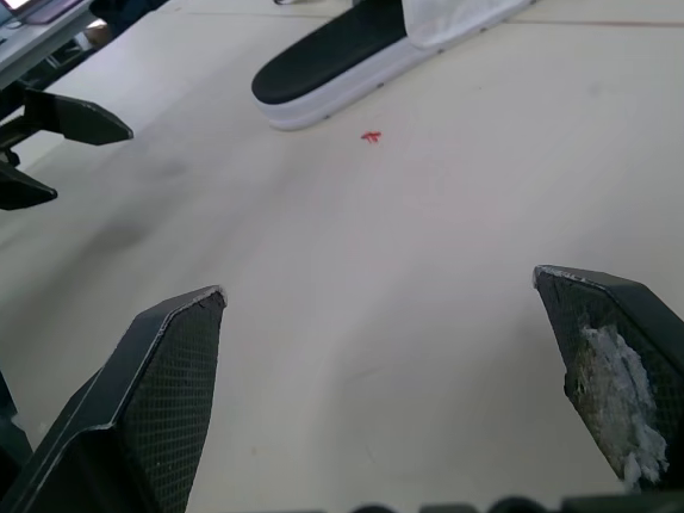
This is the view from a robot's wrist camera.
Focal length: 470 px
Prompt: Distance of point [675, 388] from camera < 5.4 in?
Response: Yes.

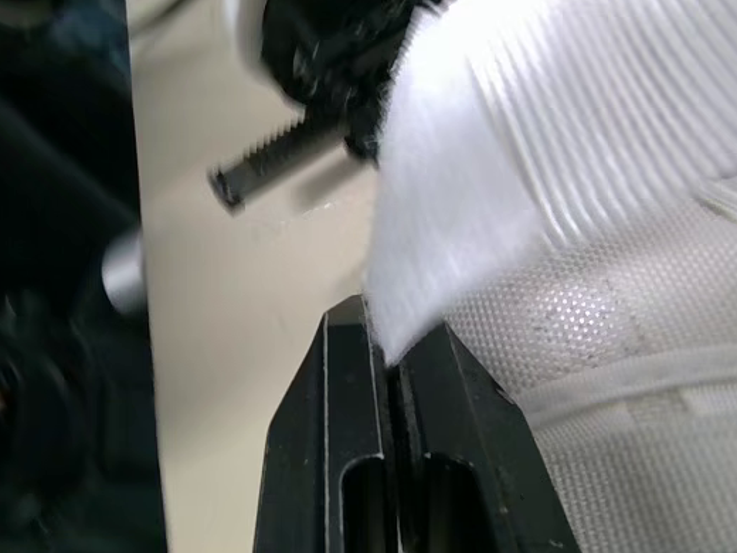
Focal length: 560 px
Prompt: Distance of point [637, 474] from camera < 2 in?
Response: No.

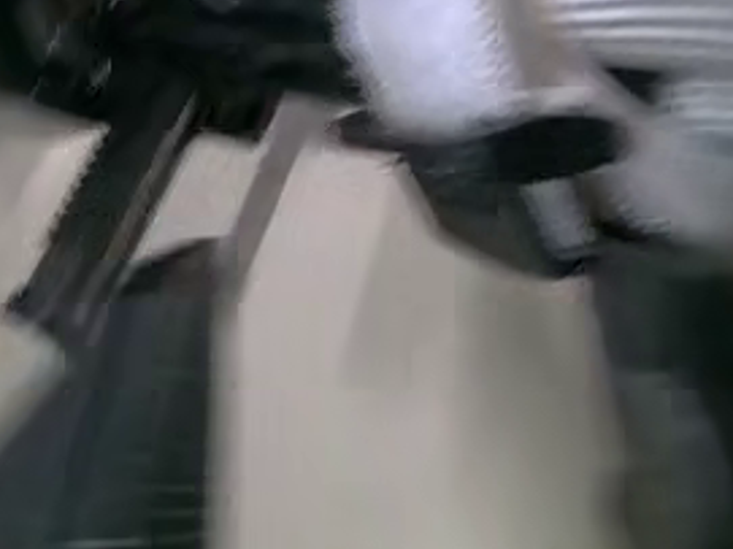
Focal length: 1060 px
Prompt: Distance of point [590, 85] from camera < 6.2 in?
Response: Yes.

